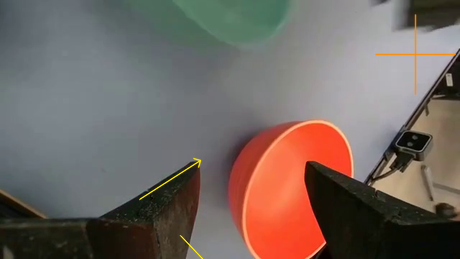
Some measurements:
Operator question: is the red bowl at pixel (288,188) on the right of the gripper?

Yep

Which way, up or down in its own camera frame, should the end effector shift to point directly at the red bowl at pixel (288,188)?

Down

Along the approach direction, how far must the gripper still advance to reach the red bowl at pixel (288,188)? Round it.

7 in

